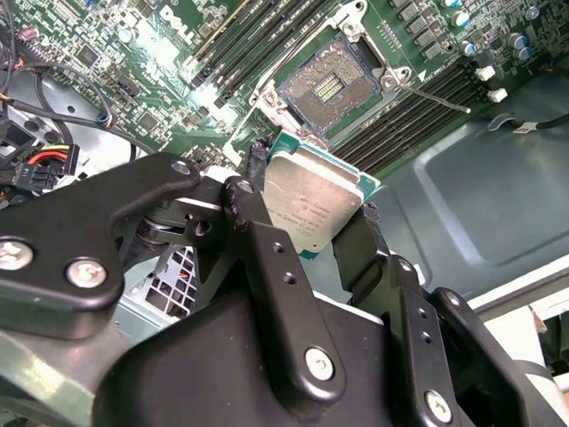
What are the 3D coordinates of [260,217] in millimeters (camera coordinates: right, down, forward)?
(-6, 2, 102)

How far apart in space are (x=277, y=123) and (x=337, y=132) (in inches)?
1.92

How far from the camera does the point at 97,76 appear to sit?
25.5cm

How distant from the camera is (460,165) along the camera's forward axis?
0.828 ft

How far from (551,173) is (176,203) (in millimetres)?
208

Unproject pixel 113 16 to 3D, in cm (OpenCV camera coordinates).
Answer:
(-11.4, -13.0, 23.2)

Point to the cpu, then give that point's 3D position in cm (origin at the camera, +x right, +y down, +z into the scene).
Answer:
(312,197), at (1.2, -0.6, 14.6)

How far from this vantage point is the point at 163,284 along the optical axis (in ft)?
1.01

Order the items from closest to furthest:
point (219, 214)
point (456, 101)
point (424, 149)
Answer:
point (219, 214) < point (456, 101) < point (424, 149)

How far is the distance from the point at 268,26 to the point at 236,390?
0.757ft

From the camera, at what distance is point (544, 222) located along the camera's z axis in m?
0.18

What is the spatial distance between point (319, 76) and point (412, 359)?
8.51 inches

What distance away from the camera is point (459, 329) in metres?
0.10

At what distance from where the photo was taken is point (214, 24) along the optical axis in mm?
234

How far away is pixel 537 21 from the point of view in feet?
0.75

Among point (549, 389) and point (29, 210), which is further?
point (549, 389)

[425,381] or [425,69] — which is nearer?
[425,381]

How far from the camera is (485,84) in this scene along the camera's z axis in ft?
0.80

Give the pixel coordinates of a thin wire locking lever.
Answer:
[432, 97]
